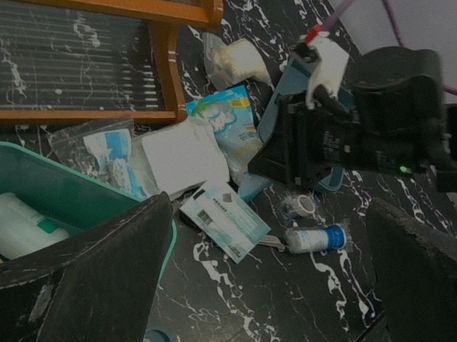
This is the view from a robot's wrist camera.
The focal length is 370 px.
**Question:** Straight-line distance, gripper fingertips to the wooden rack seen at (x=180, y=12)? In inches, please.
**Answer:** Around 10.7 in, I'd say.

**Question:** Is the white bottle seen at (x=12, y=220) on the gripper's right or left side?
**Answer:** Left, I think.

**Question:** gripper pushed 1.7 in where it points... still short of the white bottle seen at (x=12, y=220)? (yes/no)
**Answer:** Yes

